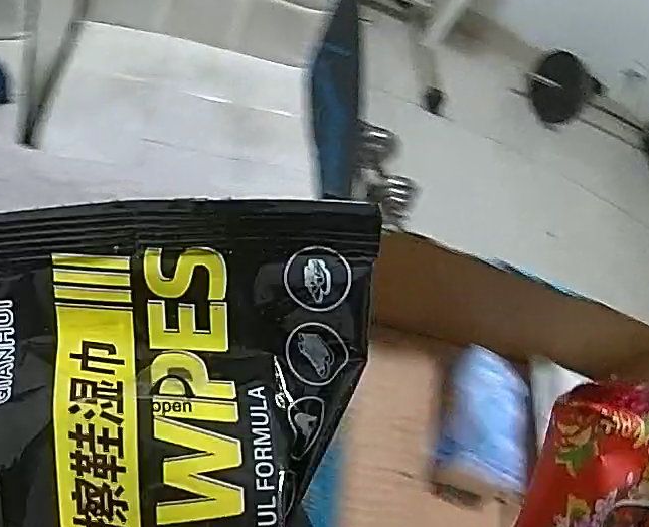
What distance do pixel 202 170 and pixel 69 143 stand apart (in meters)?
0.193

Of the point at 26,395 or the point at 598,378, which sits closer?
the point at 26,395

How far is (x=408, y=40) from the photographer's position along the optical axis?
2.100 m

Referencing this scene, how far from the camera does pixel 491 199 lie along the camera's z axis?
1845mm

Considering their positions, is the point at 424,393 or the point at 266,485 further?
the point at 424,393

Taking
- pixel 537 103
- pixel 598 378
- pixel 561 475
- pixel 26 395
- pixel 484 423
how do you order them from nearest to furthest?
1. pixel 26 395
2. pixel 561 475
3. pixel 484 423
4. pixel 598 378
5. pixel 537 103

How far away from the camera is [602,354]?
535 millimetres

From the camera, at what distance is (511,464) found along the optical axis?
0.437 m

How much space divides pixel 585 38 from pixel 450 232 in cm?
131.1

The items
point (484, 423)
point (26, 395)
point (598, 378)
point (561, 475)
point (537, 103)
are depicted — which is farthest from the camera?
point (537, 103)

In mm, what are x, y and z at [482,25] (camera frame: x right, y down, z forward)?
(683, -944, 2317)

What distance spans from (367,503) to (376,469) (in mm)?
25

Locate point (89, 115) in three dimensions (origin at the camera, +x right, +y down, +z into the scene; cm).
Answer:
(-32.7, -22.2, 83.1)

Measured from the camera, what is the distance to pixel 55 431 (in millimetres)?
82

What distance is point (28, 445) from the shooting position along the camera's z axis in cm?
8.1

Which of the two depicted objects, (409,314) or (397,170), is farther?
(397,170)

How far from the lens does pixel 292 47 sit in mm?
1039

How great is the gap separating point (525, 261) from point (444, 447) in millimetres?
1445

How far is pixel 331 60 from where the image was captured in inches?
61.32

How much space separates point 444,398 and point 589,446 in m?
0.314

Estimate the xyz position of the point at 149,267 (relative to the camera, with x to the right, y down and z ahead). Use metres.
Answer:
(-0.026, 0.000, 0.089)

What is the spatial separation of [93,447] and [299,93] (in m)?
1.016

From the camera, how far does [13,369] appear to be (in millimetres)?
83
